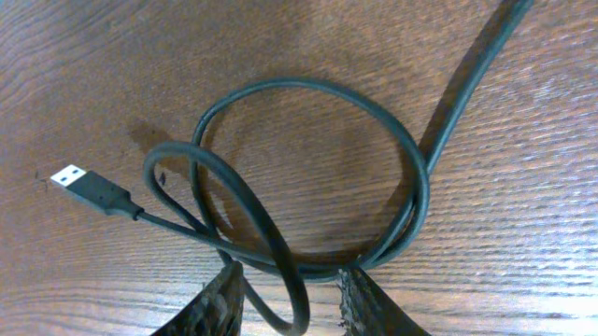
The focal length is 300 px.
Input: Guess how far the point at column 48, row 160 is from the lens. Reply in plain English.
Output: The photo places the point at column 48, row 160 at a depth of 19.9cm.
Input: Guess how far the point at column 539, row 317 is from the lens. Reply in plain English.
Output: The scene depth at the point at column 539, row 317 is 9.3cm.
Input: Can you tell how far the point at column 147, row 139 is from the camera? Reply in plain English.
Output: The point at column 147, row 139 lies at roughly 15.7cm from the camera.
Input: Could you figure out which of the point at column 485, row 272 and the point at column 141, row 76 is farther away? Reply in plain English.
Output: Of the point at column 485, row 272 and the point at column 141, row 76, the more distant from the viewpoint is the point at column 141, row 76.
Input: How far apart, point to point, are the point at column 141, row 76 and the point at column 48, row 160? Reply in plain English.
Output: The point at column 48, row 160 lies at a distance from the point at column 141, row 76 of about 10.6cm.
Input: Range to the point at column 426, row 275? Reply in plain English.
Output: The point at column 426, row 275 appears at a camera distance of 10.6cm.
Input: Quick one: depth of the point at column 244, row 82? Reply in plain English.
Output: The range from the camera to the point at column 244, row 82 is 12.8cm.
